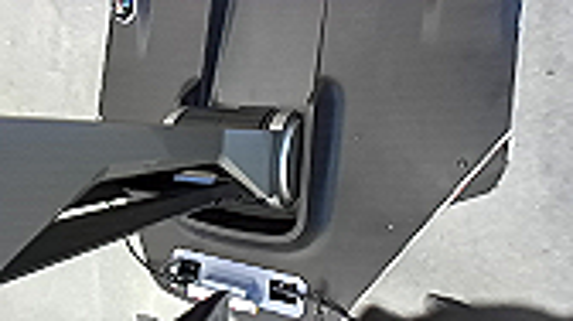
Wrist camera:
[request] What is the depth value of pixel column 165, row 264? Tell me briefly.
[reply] Maybe 499mm.
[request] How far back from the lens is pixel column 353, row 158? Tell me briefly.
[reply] Depth: 385mm.
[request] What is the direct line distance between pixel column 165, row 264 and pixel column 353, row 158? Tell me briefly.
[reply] 346mm
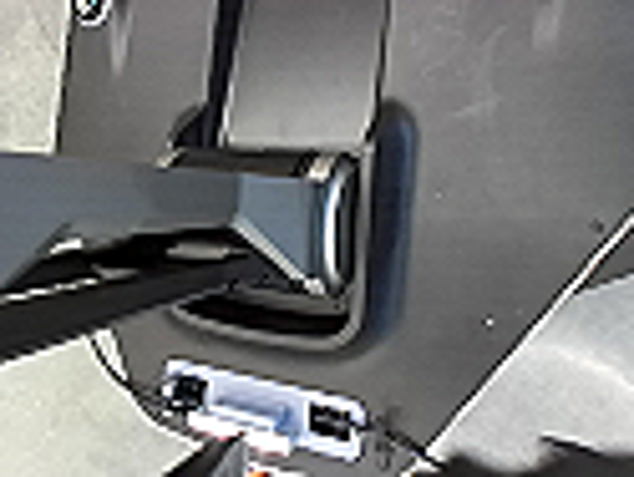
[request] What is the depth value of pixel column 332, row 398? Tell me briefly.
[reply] Maybe 412mm.
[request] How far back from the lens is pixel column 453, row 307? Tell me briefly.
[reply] Depth: 374mm.
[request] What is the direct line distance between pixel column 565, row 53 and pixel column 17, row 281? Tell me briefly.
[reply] 409mm
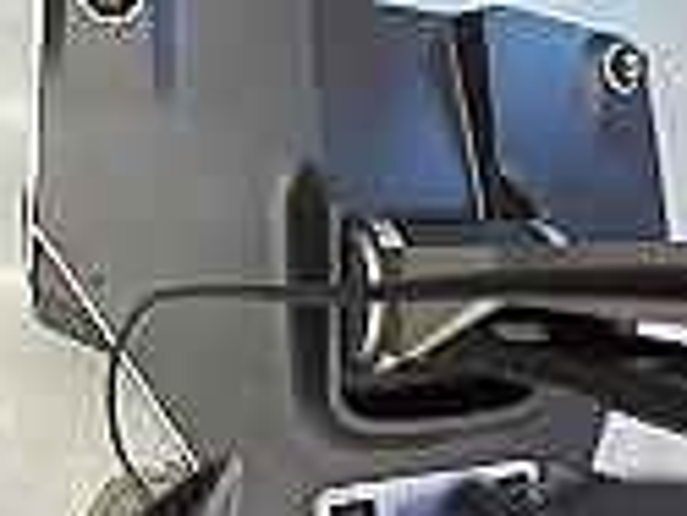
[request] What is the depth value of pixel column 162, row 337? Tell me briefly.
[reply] Maybe 369mm.
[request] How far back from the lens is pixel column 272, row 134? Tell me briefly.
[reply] Depth: 423mm.
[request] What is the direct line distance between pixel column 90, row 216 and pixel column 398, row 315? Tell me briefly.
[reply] 241mm
